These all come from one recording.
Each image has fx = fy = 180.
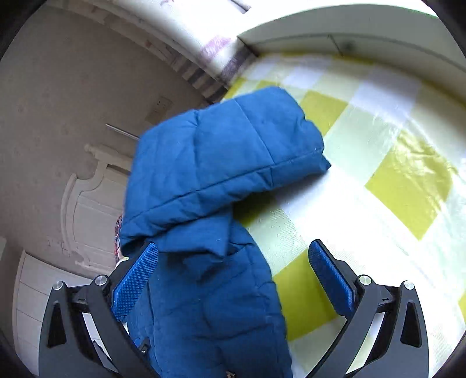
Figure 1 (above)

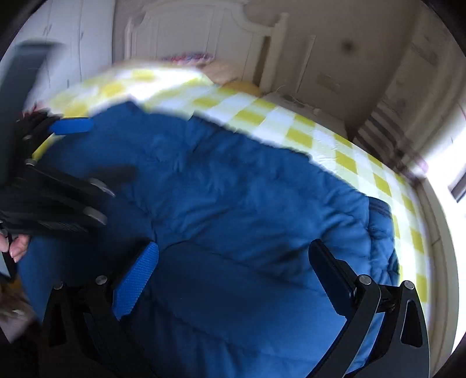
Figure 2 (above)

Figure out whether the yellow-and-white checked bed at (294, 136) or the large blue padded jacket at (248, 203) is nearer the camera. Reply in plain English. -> That would be the large blue padded jacket.
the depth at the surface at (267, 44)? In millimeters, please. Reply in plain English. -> The surface at (267, 44) sits about 813 millimetres away.
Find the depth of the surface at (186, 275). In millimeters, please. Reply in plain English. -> It's about 107 millimetres away.
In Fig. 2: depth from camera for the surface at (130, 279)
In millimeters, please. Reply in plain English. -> Looks like 70 millimetres.
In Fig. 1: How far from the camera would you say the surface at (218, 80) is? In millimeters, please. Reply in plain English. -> The depth is 336 millimetres.
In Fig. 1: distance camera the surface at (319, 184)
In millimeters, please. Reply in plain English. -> Looks like 138 millimetres.
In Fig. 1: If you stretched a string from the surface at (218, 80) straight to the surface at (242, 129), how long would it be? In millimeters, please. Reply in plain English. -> It's about 283 millimetres.
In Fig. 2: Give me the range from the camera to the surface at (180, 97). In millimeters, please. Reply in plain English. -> Approximately 380 millimetres.
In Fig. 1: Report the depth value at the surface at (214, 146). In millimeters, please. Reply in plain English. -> Maybe 138 millimetres.
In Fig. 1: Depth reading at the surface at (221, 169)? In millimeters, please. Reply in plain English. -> Estimated at 128 millimetres.
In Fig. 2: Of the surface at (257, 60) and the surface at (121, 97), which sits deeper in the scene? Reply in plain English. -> The farther one is the surface at (257, 60).
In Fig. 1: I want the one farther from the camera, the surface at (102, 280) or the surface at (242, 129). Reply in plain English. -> The surface at (242, 129) sits farther back.
